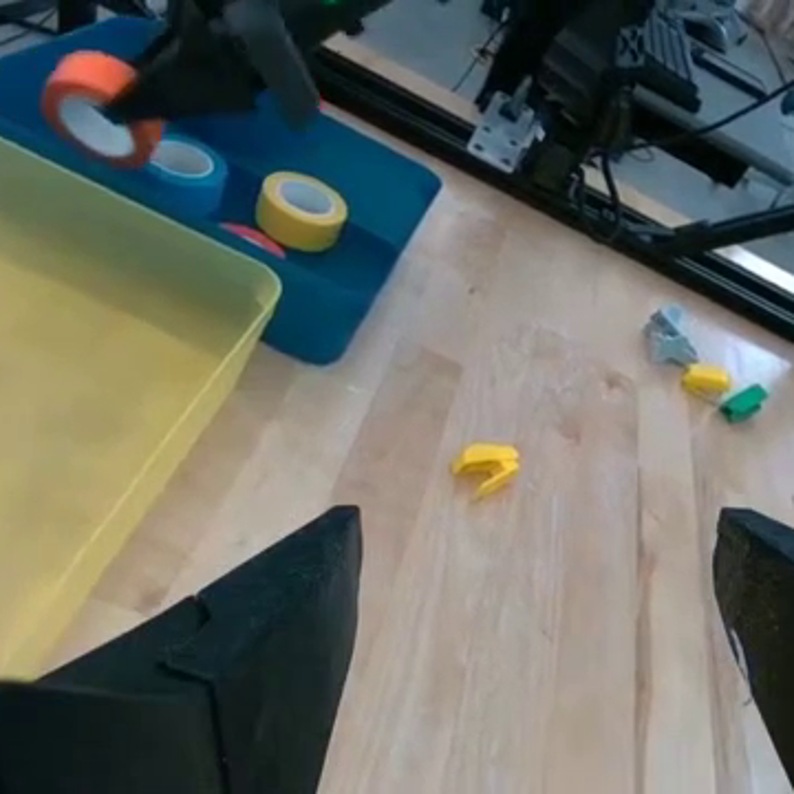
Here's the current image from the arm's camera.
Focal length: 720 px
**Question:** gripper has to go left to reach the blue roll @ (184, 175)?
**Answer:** Yes.

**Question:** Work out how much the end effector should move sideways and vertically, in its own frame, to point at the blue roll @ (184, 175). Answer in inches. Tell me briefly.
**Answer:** Go 7.8 inches left and 1.5 inches up.

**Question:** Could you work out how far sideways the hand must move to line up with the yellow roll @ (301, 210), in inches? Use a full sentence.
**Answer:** The left/right gap between the gripper fingers and the yellow roll @ (301, 210) measures 5.0 inches left.

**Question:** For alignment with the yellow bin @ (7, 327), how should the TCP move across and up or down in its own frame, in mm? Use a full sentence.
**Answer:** It's 247 millimeters left and 32 millimeters down in the gripper's frame.

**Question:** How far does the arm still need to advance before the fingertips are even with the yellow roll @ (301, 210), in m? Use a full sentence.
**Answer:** The axial distance from the jaws to the yellow roll @ (301, 210) is 0.411 meters.

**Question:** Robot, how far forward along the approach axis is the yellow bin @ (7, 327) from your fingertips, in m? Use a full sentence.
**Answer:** The approach depth from the fingertips to the yellow bin @ (7, 327) is about 0.258 meters.

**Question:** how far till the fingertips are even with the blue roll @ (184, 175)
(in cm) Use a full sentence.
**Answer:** Along the tool axis, the blue roll @ (184, 175) sits beyond the tool tip by 39.3 centimeters.

